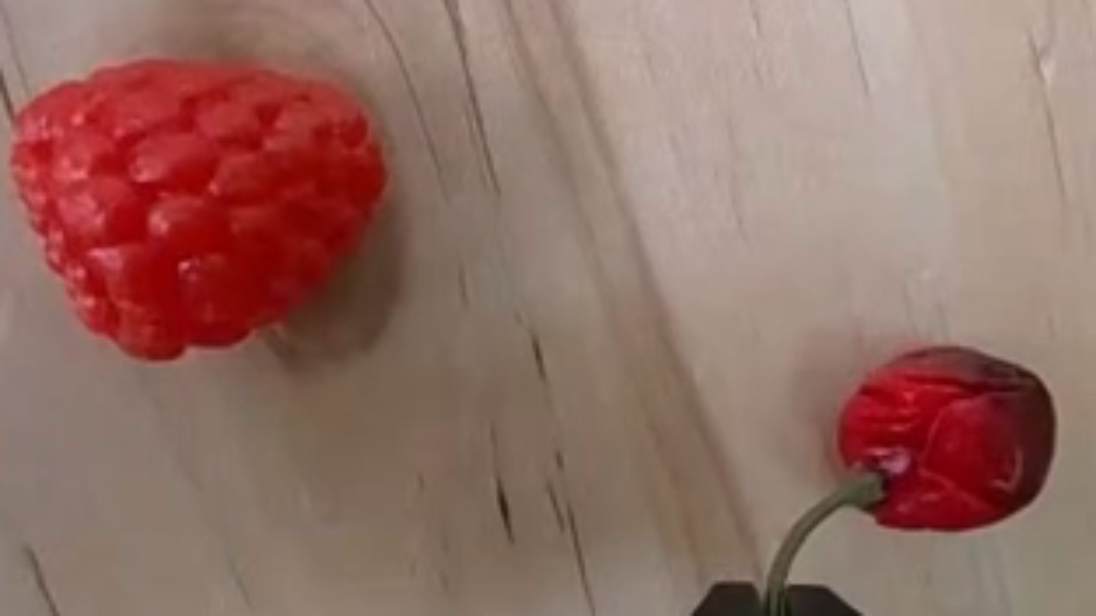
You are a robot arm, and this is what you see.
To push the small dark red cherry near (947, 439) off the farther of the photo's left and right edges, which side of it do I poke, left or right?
right
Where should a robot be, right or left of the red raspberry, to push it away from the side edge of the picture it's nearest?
left
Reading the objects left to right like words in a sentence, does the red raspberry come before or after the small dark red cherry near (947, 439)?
before
